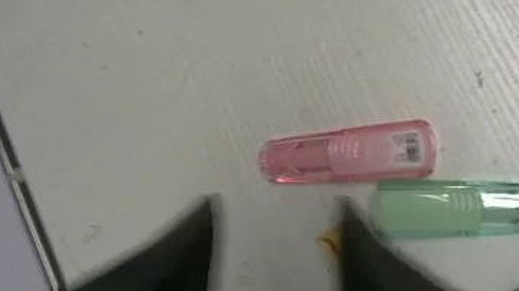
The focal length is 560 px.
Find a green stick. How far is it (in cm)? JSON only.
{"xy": [469, 208], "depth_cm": 24.9}
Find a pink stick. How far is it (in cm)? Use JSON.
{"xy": [346, 152], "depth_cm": 26.3}
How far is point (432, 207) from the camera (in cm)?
25.4
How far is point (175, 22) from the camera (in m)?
0.299
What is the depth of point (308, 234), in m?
0.280
